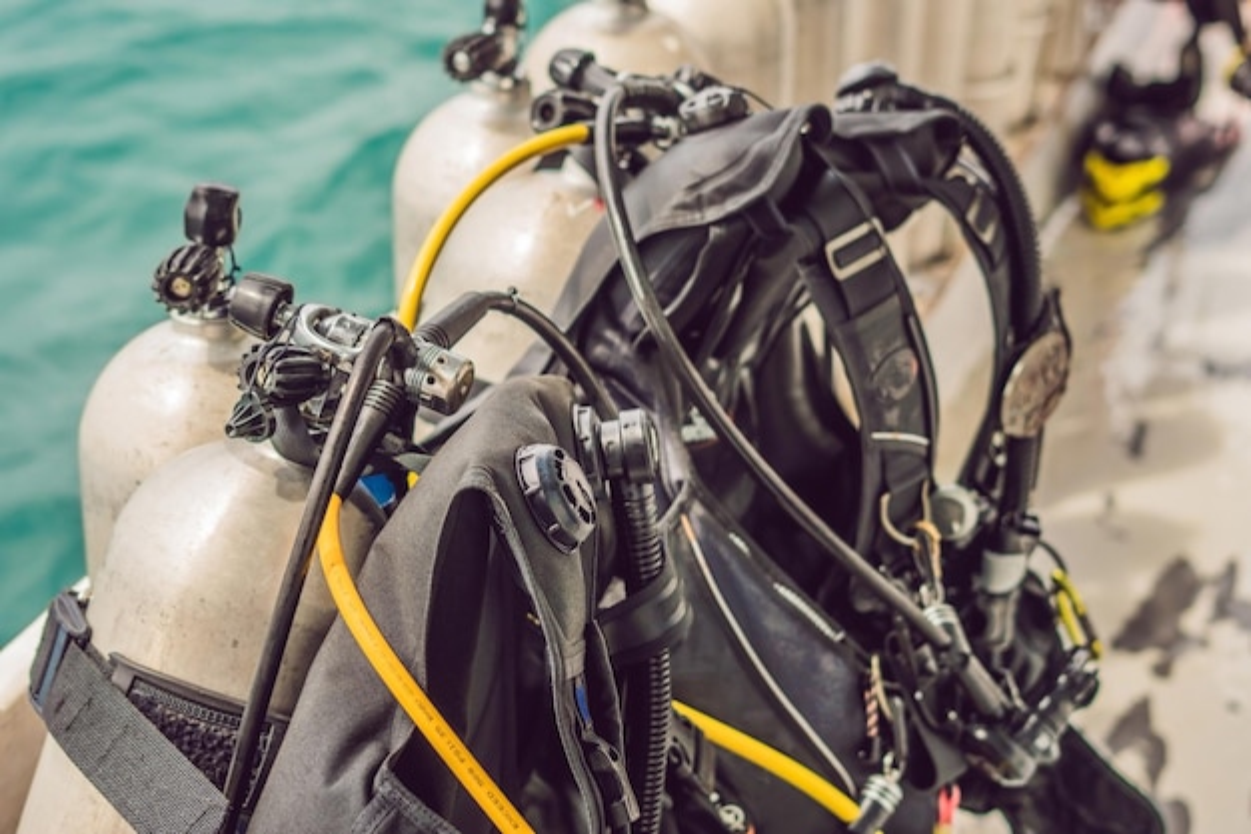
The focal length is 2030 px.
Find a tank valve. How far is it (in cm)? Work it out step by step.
Location: (202, 255)
Opposite edges: (184, 313), (220, 185)
Size in pixels = √((220 - 184)² + (313 - 185)²) = 133 px
Physical size ≈ 9.7 cm
Distance from the camera = focal length · physical size / size in pixels = 2030 · 9.7 / 133 = 148.1 cm
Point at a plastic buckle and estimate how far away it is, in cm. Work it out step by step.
Location: (56, 645)
Opposite edges: (34, 711), (74, 595)
Size in pixels = √((74 - 34)² + (711 - 595)²) = 123 px
Physical size ≈ 8.3 cm
Distance from the camera = focal length · physical size / size in pixels = 2030 · 8.3 / 123 = 137.0 cm
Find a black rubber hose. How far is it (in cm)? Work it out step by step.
Location: (712, 403)
Opposite edges: (596, 115), (936, 647)
Size in pixels = √((936 - 596)² + (647 - 115)²) = 631 px
Physical size ≈ 47.3 cm
Distance from the camera = focal length · physical size / size in pixels = 2030 · 47.3 / 631 = 152.2 cm
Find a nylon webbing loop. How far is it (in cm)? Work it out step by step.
Location: (872, 353)
Opposite edges: (832, 169), (908, 525)
Size in pixels = √((908 - 832)² + (525 - 169)²) = 364 px
Physical size ≈ 29.4 cm
Distance from the camera = focal length · physical size / size in pixels = 2030 · 29.4 / 364 = 164.0 cm
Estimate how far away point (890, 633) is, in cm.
167.6
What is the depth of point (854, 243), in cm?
159.5
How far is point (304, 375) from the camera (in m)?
1.289
